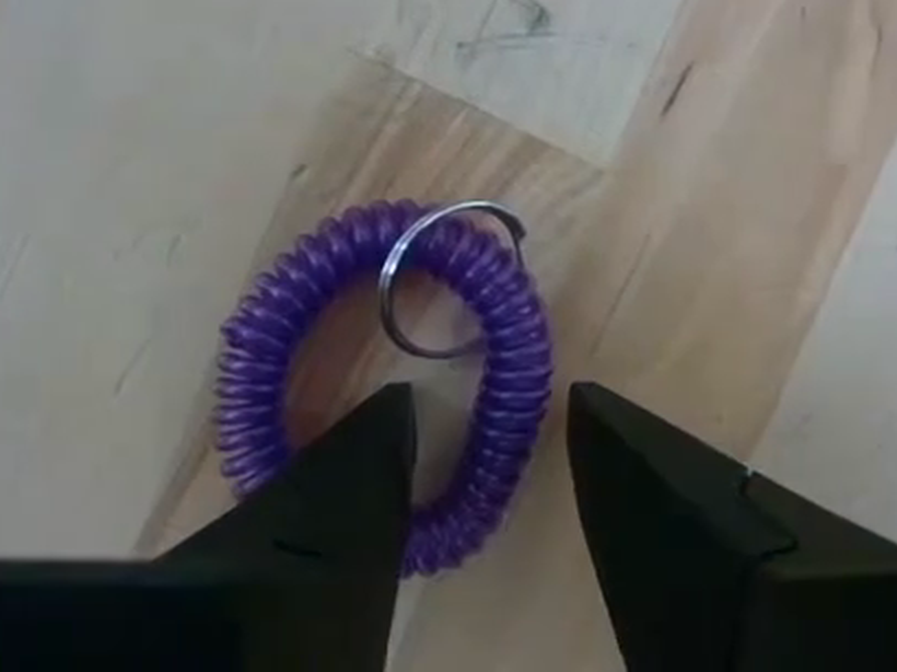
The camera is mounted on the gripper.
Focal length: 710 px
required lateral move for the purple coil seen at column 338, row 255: Left
